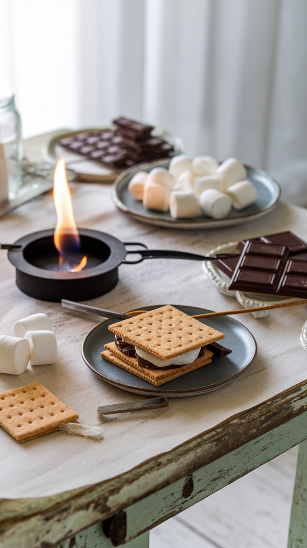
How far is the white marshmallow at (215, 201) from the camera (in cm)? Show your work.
Edges: (199, 203), (231, 203)
Actual span ≈ 3.5 cm
Span in the image = 231 - 199 = 32 px
Focal length ≈ 1160 px
Depth = focal length × actual span / span in the image = 1160 × 3.5 / 32 = 126.9 cm
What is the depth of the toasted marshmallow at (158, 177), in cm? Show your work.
Edges: (148, 174), (175, 181)
Actual span ≈ 3.1 cm
Span in the image = √((175 - 148)² + (181 - 174)²) = 28 px
Depth = focal length × actual span / span in the image = 1160 × 3.1 / 28 = 128.4 cm
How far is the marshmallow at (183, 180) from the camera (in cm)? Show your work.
Edges: (173, 186), (193, 186)
Actual span ≈ 2.3 cm
Span in the image = 193 - 173 = 20 px
Depth = focal length × actual span / span in the image = 1160 × 2.3 / 20 = 133.4 cm
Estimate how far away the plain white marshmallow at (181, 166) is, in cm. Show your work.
Edges: (177, 155), (177, 178)
Actual span ≈ 2.7 cm
Span in the image = 178 - 155 = 23 px
Depth = focal length × actual span / span in the image = 1160 × 2.7 / 23 = 136.2 cm
